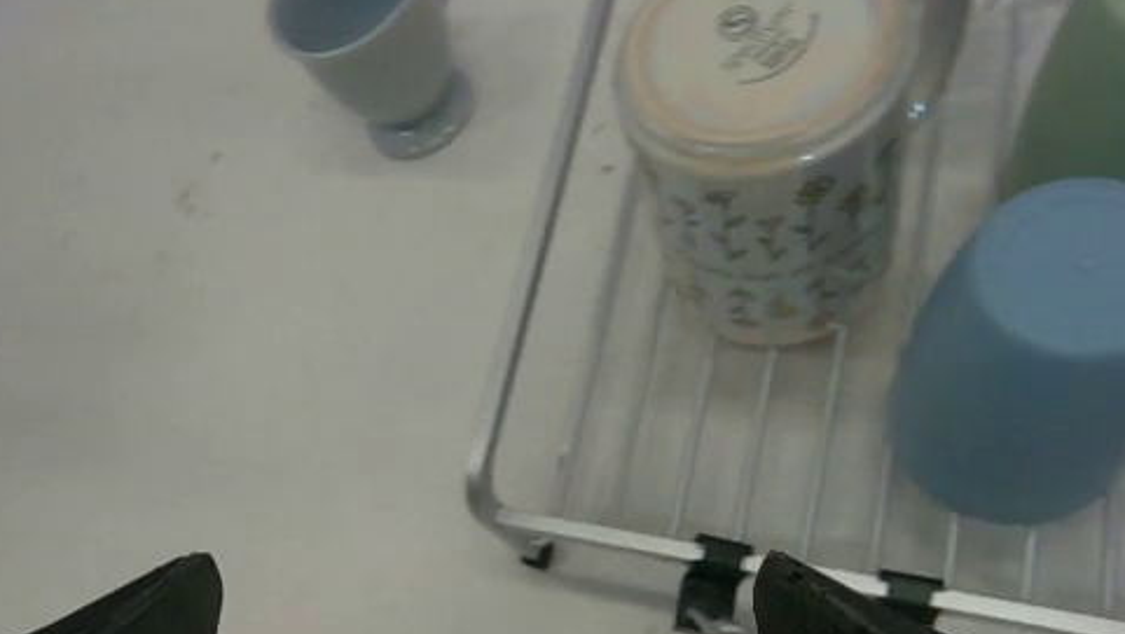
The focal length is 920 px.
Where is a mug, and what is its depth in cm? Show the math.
Position in the image: (359, 3)
Opposite edges: (281, 45), (446, 28)
Apparent size = √((446 - 281)² + (45 - 28)²) = 166 px
True size ≈ 8.1 cm
Distance from the camera = focal length × true size / apparent size = 920 × 8.1 / 166 = 44.9 cm
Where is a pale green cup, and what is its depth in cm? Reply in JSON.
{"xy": [1121, 108], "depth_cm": 25.8}
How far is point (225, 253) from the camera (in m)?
0.539
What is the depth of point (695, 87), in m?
0.269
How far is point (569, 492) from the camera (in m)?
0.415
